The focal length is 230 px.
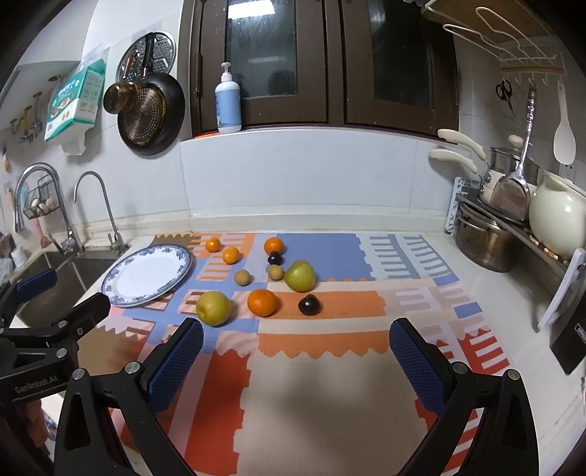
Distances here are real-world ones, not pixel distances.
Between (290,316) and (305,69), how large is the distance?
556 mm

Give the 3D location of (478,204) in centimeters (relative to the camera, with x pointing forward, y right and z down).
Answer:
(38.3, 41.5, -10.9)

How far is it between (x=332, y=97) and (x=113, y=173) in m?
0.659

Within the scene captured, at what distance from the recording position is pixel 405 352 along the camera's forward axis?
85mm

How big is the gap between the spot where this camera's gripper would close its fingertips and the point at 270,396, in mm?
140

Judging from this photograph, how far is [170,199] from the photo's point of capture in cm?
53.3

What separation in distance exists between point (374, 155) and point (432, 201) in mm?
212

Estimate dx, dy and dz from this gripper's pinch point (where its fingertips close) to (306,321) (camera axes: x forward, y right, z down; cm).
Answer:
(17.1, 1.2, 5.9)

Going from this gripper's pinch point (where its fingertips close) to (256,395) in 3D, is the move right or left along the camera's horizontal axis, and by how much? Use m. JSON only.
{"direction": "left", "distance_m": 0.043}

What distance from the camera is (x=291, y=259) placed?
1.445ft

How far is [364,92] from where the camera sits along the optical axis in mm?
443

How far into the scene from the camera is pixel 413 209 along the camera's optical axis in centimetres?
53.4

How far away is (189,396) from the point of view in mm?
192

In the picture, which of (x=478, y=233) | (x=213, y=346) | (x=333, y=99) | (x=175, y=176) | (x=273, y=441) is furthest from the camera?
(x=175, y=176)

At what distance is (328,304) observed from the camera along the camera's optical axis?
32.9cm

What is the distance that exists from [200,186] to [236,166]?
0.109m

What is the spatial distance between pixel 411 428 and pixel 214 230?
576mm

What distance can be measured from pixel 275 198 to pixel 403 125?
395 mm

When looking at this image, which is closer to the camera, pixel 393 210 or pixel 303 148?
pixel 303 148

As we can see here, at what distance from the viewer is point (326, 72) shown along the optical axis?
0.428 metres

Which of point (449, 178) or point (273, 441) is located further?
point (449, 178)

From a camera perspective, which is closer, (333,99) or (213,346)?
(213,346)

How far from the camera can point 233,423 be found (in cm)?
17.1

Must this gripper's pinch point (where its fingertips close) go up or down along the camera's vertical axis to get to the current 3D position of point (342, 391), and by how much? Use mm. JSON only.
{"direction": "down", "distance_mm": 114}

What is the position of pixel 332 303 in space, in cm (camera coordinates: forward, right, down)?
(32.9, 5.3, 7.8)

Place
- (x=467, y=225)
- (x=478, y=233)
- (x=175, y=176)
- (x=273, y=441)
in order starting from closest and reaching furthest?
(x=273, y=441), (x=478, y=233), (x=467, y=225), (x=175, y=176)

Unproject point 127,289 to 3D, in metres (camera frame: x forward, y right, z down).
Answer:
(0.346, -0.330, 0.073)
